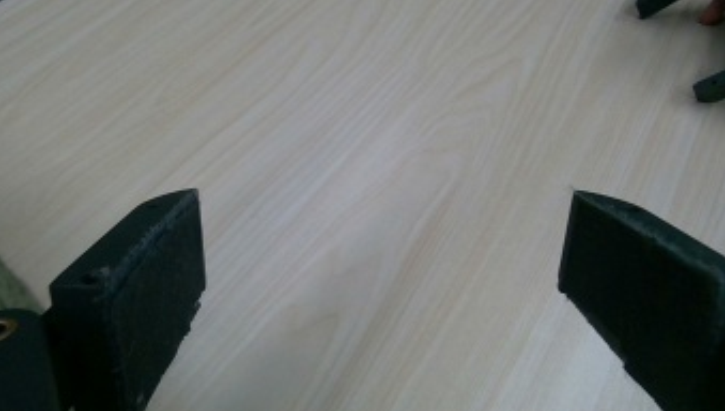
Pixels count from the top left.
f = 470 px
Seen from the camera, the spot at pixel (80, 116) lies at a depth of 301 mm.
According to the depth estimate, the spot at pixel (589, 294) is 92 mm from the camera.
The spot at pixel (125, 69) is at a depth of 324 mm.
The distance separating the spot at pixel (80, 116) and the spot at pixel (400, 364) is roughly 259 mm.
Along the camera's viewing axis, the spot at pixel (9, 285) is 217 mm out.
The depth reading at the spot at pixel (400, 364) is 239 mm.
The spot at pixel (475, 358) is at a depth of 244 mm.
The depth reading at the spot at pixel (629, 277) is 82 mm.
